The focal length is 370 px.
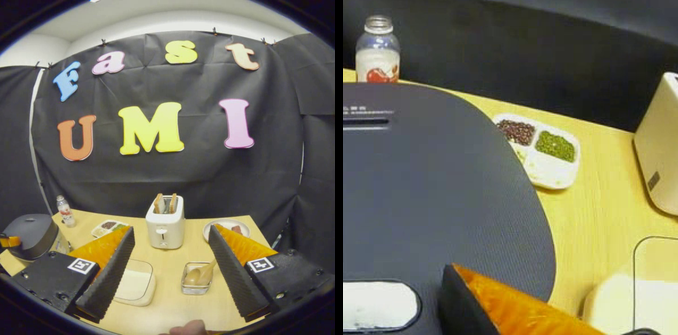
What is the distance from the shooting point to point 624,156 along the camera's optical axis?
0.599 m

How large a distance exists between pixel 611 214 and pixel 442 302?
36.9cm

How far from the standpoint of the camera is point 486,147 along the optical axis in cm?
23.0

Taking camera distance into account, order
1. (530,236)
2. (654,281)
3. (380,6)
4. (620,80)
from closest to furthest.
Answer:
(530,236)
(654,281)
(380,6)
(620,80)

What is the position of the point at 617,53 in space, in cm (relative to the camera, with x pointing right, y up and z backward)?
(22.5, 23.7, -66.3)

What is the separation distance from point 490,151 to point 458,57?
0.504 meters

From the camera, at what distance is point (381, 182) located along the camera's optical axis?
186 mm

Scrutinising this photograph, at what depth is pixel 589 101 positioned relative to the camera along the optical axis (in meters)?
0.728

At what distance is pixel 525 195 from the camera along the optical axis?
0.208 metres

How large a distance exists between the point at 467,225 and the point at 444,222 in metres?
0.012

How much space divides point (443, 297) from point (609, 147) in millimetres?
512

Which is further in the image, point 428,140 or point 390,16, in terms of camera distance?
point 390,16

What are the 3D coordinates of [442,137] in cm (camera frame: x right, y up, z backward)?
(-4.3, 2.1, -22.5)

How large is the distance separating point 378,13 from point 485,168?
567 millimetres

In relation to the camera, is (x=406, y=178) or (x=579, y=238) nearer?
(x=406, y=178)

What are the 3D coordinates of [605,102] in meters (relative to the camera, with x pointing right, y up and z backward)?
(0.204, 0.141, -0.728)

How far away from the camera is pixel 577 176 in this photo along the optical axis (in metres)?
0.521

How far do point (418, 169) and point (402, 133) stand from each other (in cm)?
3.5

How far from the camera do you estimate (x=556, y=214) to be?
0.448m

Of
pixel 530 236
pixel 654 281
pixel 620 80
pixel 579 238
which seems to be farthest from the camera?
pixel 620 80

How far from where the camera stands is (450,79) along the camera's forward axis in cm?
69.5

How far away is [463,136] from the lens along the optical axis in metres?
0.232
